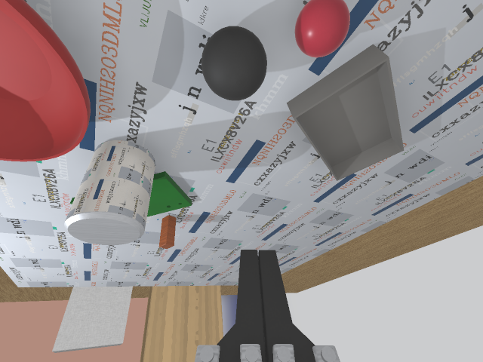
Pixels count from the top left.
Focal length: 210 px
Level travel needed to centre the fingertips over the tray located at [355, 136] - 7 inches
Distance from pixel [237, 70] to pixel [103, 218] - 7 inches
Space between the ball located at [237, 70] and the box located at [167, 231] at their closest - 11 inches
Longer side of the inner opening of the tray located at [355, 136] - 6 inches
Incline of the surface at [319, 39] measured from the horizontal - 23°
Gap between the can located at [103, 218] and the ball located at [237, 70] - 5 inches
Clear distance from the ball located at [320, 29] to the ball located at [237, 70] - 1 inch
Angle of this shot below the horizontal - 37°
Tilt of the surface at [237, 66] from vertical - 67°
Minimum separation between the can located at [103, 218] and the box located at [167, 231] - 5 inches
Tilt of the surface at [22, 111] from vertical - 63°
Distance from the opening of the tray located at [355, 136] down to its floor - 1 inch
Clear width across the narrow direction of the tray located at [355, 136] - 4 inches
